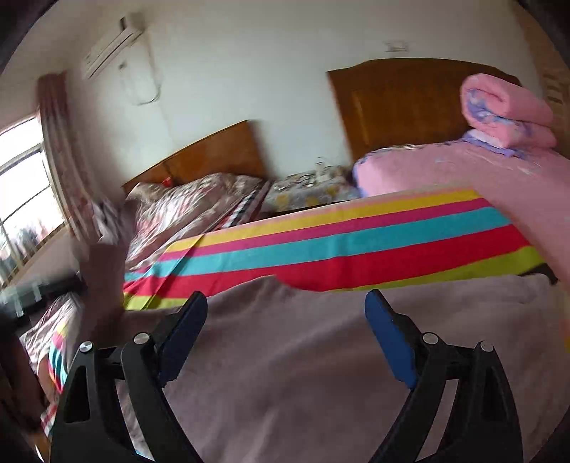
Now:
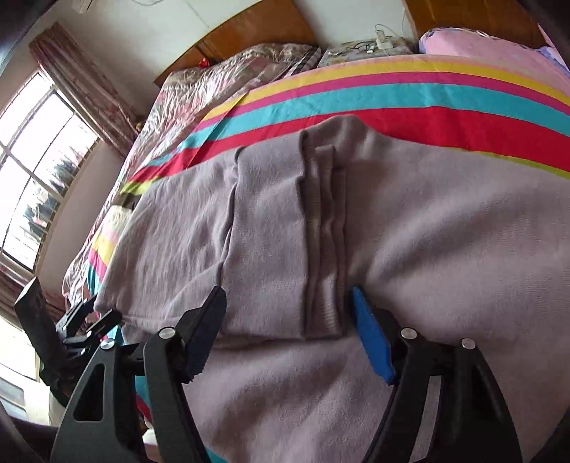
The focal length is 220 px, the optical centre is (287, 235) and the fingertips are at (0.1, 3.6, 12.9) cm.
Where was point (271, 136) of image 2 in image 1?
[220, 284]
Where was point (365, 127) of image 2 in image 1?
[280, 283]
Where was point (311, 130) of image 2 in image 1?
[245, 285]
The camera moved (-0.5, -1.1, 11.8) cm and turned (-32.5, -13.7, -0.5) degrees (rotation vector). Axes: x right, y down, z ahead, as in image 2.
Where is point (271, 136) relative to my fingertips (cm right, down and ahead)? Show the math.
Match in image 1: (220, 284)
Lens distortion: too large to triangulate
Depth by eye ~ 26.2 cm
Right of the camera ~ -1.9 cm
Down from the camera ~ -12.8 cm
Offset = (right, down, depth) - fingertips = (-1.9, -12.8, 26.2) - (0.1, 3.6, 12.9) = (-2.0, -16.4, 13.3) cm
Would closing now pinch that exact spot? no
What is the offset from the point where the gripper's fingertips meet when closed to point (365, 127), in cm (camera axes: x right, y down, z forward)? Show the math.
Match in image 1: (280, 283)
Lens distortion: too large to triangulate
Depth by eye ~ 16.7 cm
Right of the camera ~ 6.9 cm
Down from the camera ~ -9.5 cm
Offset = (right, down, depth) - fingertips = (6.9, -9.5, 16.7) - (0.1, 3.6, 12.9) = (6.8, -13.1, 3.8) cm
Would closing now pinch that exact spot? no
